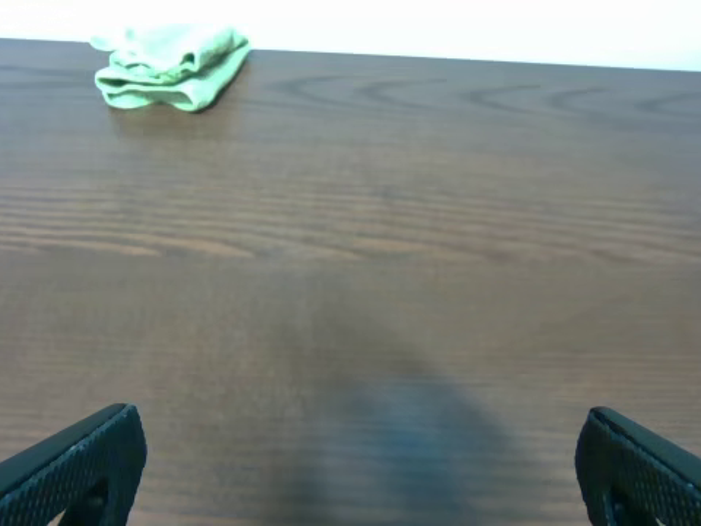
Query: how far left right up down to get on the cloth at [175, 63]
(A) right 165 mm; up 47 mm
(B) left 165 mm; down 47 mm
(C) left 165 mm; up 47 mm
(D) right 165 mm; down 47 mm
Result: (C) left 165 mm; up 47 mm
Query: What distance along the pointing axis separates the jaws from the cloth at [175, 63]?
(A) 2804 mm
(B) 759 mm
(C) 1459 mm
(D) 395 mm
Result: (D) 395 mm
